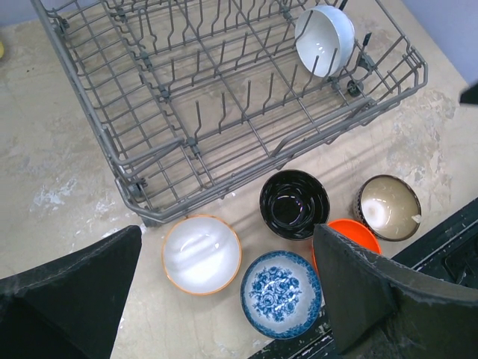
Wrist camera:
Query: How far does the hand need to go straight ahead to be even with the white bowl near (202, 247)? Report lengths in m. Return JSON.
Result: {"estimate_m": 0.150}
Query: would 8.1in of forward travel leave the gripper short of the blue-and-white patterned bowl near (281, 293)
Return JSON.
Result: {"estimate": false}
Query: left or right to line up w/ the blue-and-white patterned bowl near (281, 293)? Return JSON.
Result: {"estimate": "right"}
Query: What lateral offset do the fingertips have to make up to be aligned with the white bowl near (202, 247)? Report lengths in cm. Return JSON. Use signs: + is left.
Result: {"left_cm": 5.5}
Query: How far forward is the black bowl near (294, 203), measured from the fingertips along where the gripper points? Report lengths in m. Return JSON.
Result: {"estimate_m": 0.225}
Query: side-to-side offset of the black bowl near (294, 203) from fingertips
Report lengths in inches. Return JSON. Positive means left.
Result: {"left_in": -3.9}
